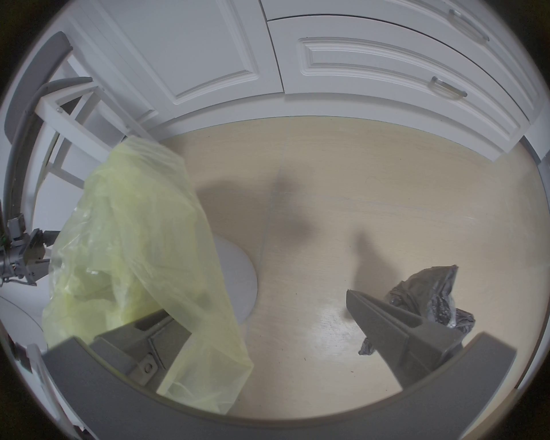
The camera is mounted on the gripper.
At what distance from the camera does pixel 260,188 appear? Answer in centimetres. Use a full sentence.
Seen from the camera, pixel 260,188 lies at a depth of 33.5 centimeters.

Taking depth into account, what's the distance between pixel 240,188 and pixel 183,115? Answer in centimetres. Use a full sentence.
Between pixel 240,188 and pixel 183,115, the distance is 37.6 centimeters.

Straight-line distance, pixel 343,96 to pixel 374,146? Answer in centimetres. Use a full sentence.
The actual distance between pixel 343,96 and pixel 374,146 is close to 14.5 centimeters.

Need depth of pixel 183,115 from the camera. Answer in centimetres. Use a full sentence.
The distance between the lens and pixel 183,115 is 39.7 centimeters.

